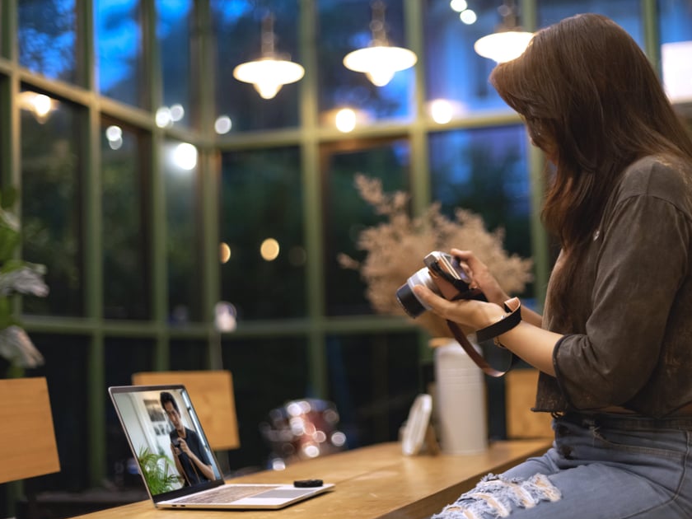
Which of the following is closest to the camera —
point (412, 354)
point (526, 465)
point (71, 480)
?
point (526, 465)

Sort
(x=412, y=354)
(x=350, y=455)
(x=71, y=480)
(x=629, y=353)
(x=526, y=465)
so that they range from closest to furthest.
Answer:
(x=629, y=353)
(x=526, y=465)
(x=350, y=455)
(x=71, y=480)
(x=412, y=354)

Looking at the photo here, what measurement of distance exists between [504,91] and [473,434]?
1536 mm

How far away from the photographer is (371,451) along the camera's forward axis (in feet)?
10.2

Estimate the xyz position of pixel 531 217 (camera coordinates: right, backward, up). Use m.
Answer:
(1.15, -6.03, 0.26)

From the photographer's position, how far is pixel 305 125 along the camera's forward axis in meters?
6.47

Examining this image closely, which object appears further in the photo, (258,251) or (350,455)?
(258,251)

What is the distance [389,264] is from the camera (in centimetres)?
371

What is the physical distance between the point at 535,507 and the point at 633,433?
0.65 feet

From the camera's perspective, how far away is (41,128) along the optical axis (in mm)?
5077

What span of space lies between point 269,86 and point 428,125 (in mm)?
1069

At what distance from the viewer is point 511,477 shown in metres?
1.67

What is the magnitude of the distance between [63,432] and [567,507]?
4.12m

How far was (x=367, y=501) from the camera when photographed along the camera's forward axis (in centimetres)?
178

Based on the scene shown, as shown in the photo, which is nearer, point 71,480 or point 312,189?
point 71,480

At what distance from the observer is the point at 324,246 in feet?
21.1

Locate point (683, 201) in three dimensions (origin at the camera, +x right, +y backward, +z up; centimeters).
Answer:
(51, -146, 9)

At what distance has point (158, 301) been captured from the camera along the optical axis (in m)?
5.95

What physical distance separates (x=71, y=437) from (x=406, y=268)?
2.42 metres

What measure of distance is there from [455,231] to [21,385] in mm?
2130

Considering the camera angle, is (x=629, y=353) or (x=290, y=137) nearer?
(x=629, y=353)

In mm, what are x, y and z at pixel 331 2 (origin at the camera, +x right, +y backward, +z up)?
(-96, -6537, 1724)

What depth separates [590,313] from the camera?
1.58 metres
